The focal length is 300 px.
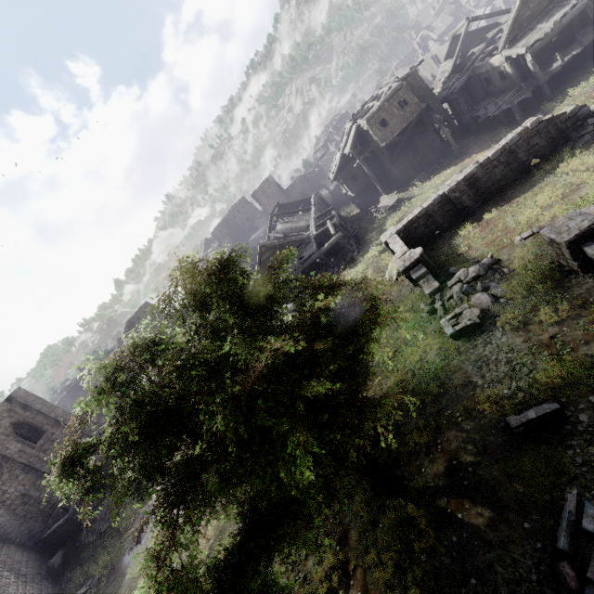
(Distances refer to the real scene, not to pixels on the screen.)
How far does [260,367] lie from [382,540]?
8118 mm

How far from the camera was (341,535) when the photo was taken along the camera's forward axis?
10141mm

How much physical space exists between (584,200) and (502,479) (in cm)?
1215

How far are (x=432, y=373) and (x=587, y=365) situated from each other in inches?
186

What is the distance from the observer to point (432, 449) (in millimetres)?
9992

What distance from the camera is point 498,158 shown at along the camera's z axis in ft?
60.3

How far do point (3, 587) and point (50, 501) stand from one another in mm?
10126

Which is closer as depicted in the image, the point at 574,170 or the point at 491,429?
the point at 491,429

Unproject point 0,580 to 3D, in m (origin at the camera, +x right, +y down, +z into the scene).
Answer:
(-17.74, 16.96, 17.77)

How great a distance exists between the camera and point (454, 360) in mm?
12008

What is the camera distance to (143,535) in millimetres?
18906

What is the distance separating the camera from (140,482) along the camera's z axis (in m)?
7.48

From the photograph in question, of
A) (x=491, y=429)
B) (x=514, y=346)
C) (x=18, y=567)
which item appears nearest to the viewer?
(x=491, y=429)

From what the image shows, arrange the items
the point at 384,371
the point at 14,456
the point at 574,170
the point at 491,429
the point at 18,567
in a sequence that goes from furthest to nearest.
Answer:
the point at 14,456
the point at 18,567
the point at 574,170
the point at 384,371
the point at 491,429

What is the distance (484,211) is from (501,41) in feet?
66.6

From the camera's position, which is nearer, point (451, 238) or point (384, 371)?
point (384, 371)

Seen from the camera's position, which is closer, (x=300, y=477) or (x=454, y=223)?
(x=300, y=477)

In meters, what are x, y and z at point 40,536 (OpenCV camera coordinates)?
(-20.41, 19.08, 23.62)

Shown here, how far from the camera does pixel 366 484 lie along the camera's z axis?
10469 mm

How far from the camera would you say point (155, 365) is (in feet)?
16.8

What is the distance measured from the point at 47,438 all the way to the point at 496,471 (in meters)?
37.6

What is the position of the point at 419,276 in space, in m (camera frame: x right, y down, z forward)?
(6.72, -1.14, 16.22)

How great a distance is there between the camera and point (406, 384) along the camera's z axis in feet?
42.8
